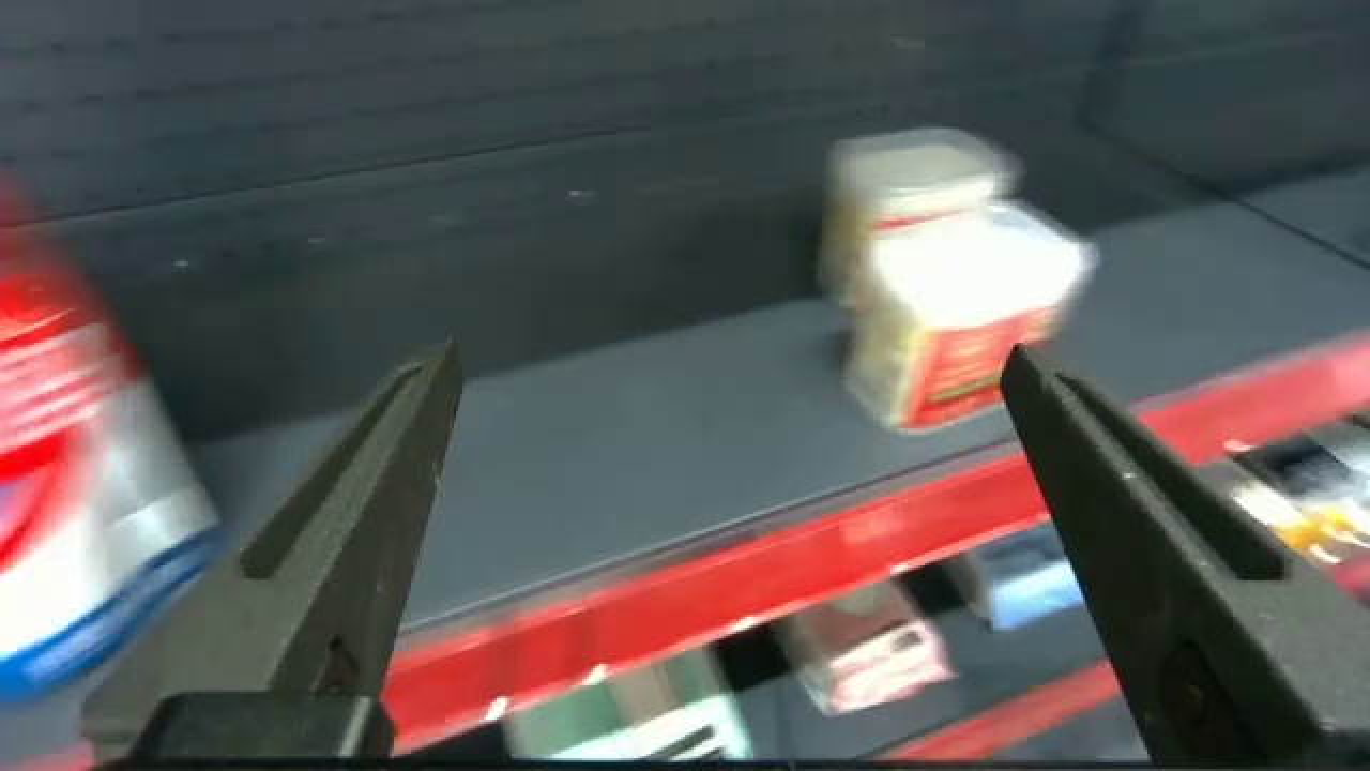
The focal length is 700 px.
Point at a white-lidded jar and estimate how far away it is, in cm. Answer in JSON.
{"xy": [977, 277], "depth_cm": 29.7}
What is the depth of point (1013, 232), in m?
0.314
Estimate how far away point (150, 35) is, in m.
0.352
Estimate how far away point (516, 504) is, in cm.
29.9
